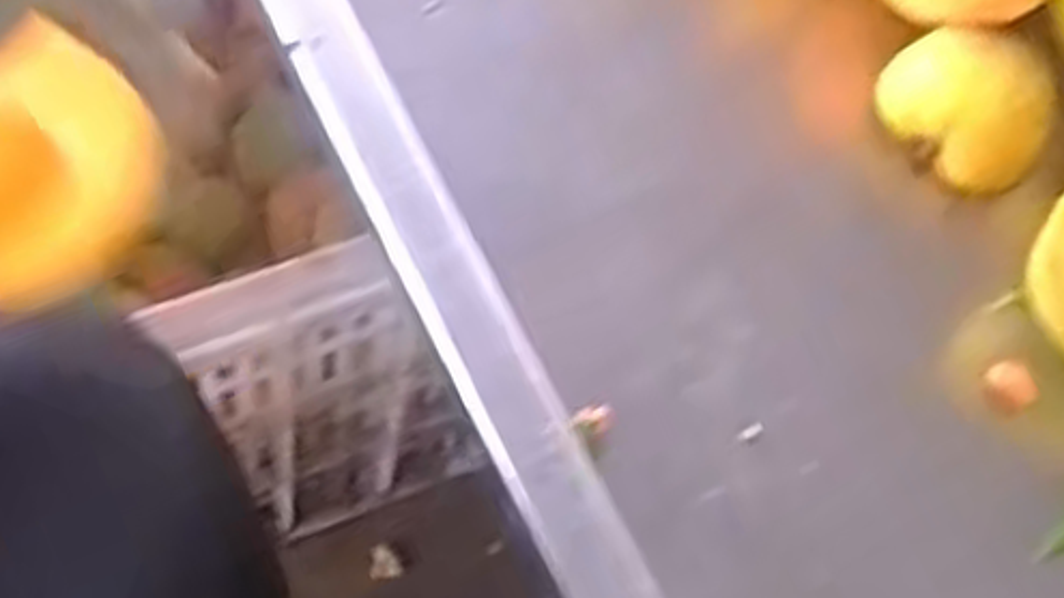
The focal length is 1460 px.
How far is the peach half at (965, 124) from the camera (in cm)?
48.2
